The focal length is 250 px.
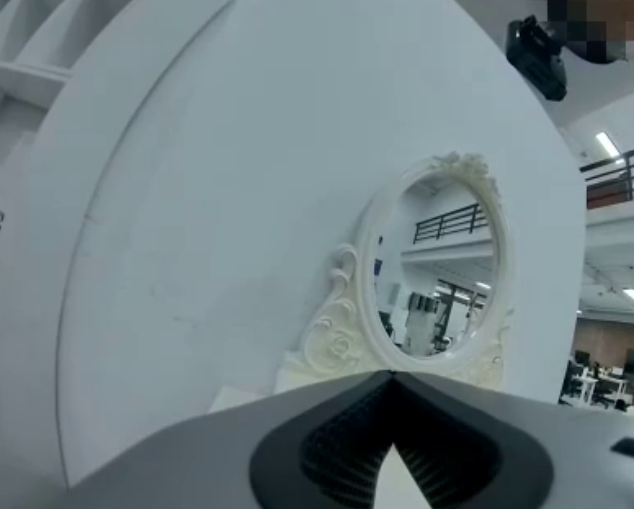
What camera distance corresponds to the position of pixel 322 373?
1.881 ft

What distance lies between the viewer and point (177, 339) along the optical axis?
595mm

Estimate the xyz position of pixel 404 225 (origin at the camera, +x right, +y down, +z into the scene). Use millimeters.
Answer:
(240, -84, 654)

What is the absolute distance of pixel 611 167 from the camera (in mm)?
1687

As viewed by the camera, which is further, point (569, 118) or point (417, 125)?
point (569, 118)

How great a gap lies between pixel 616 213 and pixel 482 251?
9.918 feet

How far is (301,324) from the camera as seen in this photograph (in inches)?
24.51

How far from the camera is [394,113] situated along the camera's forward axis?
683 mm

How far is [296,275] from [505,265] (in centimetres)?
66.6

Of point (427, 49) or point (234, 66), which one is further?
point (427, 49)

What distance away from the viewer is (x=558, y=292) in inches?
28.29

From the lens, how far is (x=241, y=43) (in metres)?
0.653

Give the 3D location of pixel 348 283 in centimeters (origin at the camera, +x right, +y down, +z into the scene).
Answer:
(7.5, 7.2, 59.5)

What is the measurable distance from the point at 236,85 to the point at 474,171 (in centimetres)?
76.0

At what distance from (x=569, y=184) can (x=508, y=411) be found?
4.710 feet

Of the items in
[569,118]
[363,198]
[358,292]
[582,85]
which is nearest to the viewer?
[358,292]

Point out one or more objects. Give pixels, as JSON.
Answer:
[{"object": "ornate oval mirror", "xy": [433, 264]}]

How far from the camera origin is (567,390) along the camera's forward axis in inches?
114.98
